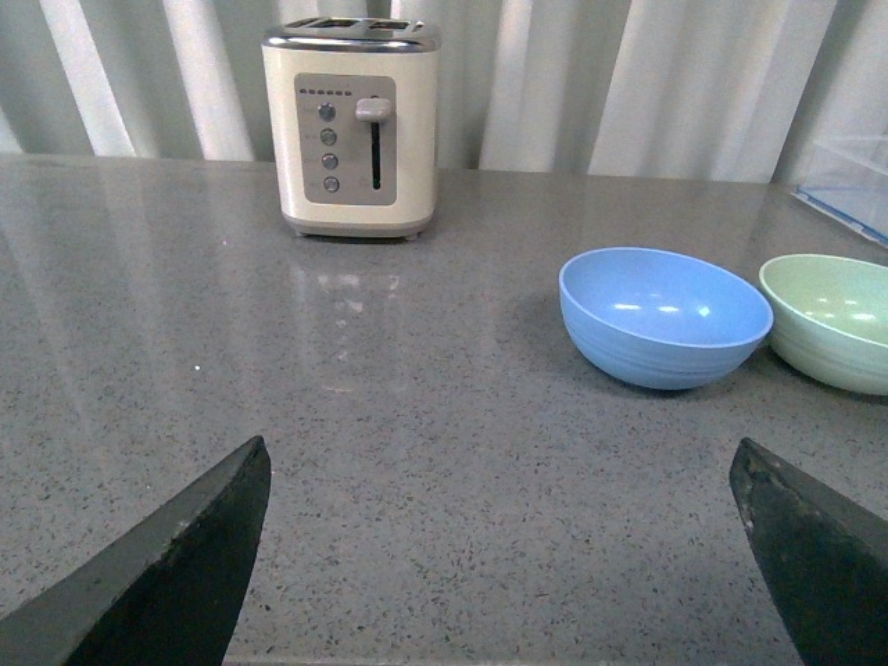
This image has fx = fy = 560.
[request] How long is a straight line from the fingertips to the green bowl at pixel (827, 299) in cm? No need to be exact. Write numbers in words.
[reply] forty-four centimetres
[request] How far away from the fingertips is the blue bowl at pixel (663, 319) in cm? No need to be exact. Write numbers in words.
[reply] thirty-four centimetres
